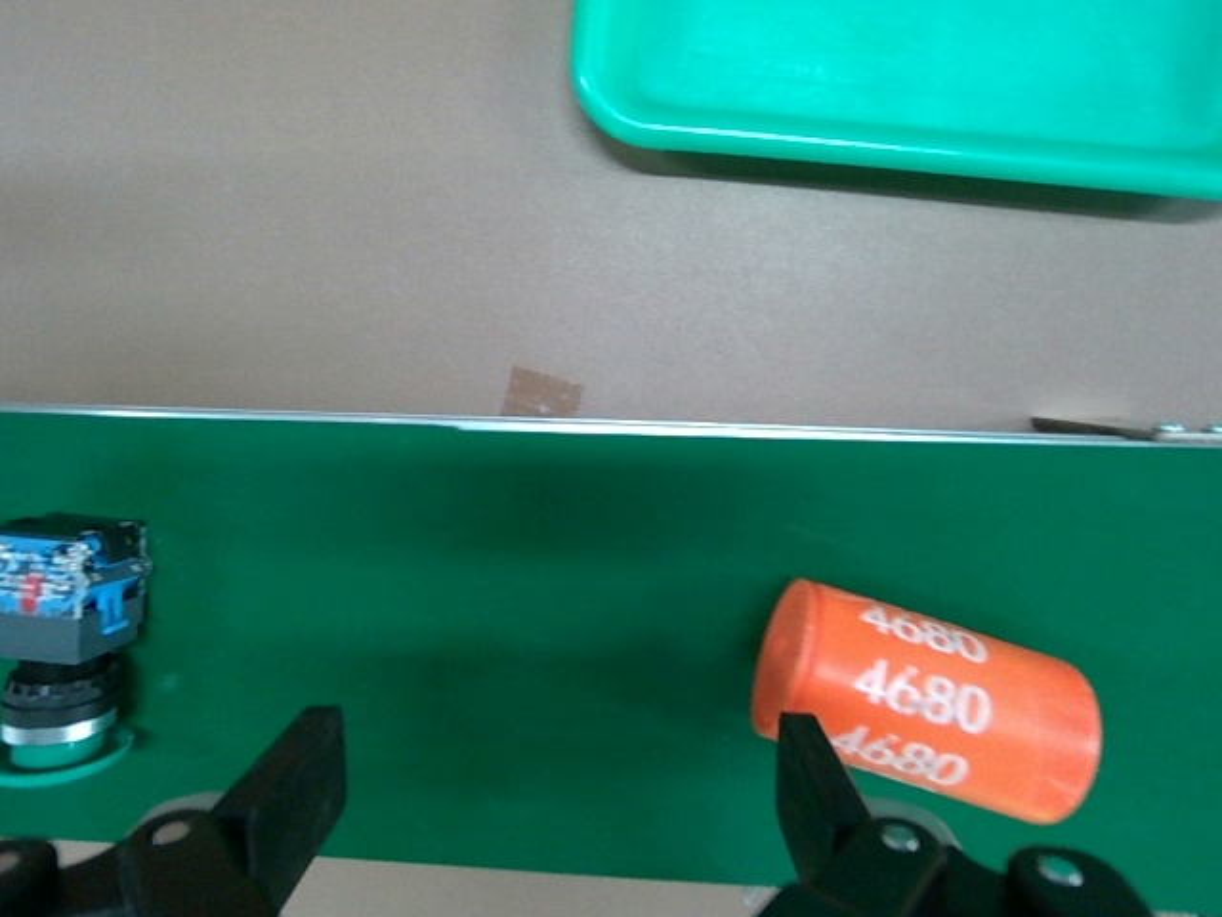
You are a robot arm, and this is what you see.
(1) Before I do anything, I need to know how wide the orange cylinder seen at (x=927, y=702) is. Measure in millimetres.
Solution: 44mm.
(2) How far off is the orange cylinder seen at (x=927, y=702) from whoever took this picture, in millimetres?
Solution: 187mm.
